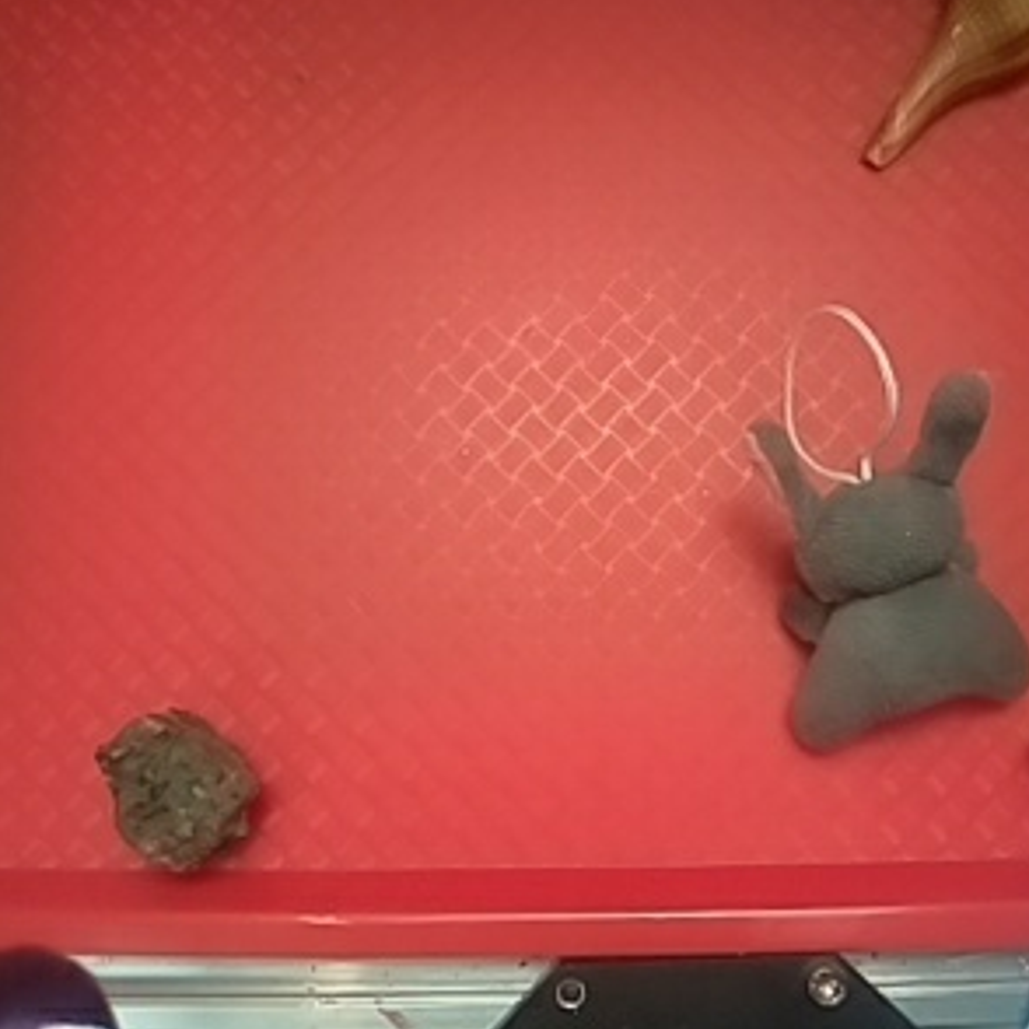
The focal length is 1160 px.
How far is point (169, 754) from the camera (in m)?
0.262
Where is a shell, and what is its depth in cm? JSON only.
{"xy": [995, 19], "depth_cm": 27.3}
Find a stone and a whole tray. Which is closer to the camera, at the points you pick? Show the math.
Stone: pixel (180, 782), depth ~ 26.1 cm
Whole tray: pixel (8, 169), depth ~ 30.1 cm
Comparison: 26.1 < 30.1
Closer: stone
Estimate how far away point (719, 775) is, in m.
0.279
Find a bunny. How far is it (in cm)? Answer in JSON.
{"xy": [887, 579], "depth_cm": 24.5}
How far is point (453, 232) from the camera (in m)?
0.294
